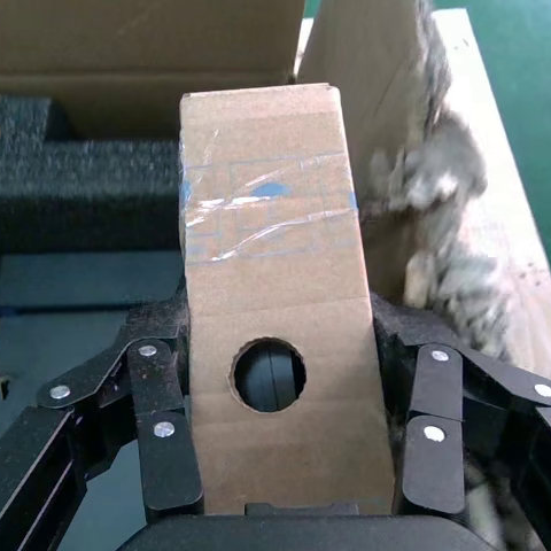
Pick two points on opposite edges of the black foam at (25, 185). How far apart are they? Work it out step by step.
Physical size ≈ 10.1 cm
Endpoints: (10, 98), (37, 253)
Size in the image = √((37 - 10)² + (253 - 98)²) = 157 px
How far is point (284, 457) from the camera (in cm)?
12.6
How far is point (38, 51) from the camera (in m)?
0.297
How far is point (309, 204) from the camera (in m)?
0.143
